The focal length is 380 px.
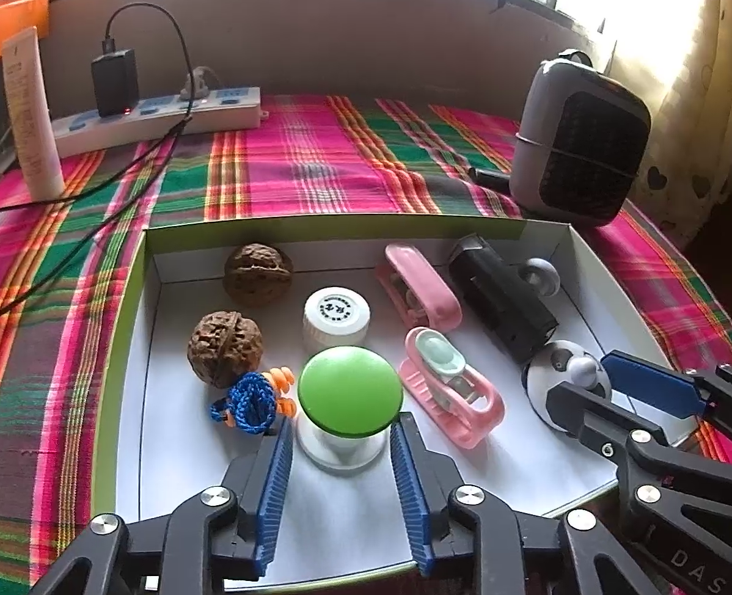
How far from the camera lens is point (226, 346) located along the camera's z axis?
0.128 m

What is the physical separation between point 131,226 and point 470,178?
0.274 metres

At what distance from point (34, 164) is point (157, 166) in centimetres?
10.8

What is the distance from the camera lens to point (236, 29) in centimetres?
39.9

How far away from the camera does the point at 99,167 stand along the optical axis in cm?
26.2

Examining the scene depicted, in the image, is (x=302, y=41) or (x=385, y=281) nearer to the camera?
(x=385, y=281)

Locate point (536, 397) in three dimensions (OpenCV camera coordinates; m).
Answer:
(0.078, 0.044, 0.155)

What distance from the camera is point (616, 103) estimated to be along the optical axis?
0.692 feet

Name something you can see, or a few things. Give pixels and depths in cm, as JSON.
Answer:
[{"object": "white power strip", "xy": [157, 116], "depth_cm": 28.8}, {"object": "blue knitted charm", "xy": [247, 404], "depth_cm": 11.8}, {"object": "shallow white tray", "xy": [595, 286], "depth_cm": 19.5}, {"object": "white cap", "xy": [338, 316], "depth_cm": 15.1}, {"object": "green-capped mushroom toy", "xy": [349, 391], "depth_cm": 11.4}]

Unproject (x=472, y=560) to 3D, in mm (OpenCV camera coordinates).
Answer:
(23, 53, 62)

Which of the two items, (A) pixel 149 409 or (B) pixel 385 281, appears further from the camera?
(B) pixel 385 281

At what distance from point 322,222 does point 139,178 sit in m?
0.184

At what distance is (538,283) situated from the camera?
0.639ft

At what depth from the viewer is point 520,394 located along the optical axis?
0.529ft

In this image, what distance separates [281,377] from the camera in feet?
0.428

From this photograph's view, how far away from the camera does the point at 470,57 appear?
49.7 centimetres

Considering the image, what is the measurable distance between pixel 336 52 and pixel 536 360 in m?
0.497

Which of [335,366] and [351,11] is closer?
[335,366]
